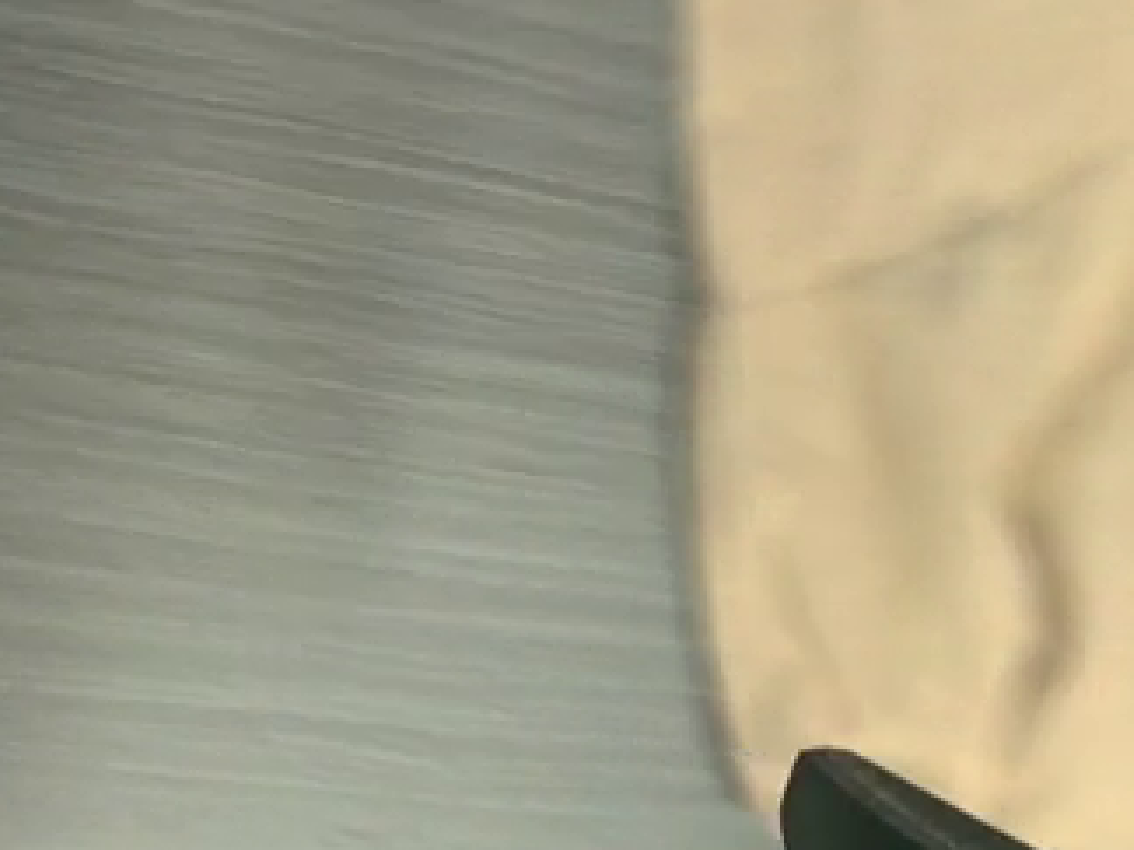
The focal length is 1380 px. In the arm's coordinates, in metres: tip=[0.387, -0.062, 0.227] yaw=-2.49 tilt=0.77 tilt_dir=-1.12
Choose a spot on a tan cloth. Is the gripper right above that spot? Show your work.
Tan cloth: pixel (1118, 183)
Where the gripper would land: (238, 561)
Error right in the image: about 0.247 m
Error up in the image: about 0.102 m
Image right, in the arm's axes = (cos(yaw), sin(yaw)) = (cos(-2.49), sin(-2.49)) = (-0.795, -0.606)
Image up, in the arm's axes = (-sin(yaw), cos(yaw)) = (0.606, -0.795)
Move = error right * image right + error up * image up = 0.247 * (-0.795, -0.606) + 0.102 * (0.606, -0.795) = (-0.135, -0.231) m
Goal = tip + move = (0.387, -0.062) + (-0.135, -0.231) = (0.252, -0.293) m
Distance to move = sqrt((-0.135)^2 + (-0.231)^2) = 0.268 m
Lined up (within 0.02 m)? 0.268 >= 0.02, so no
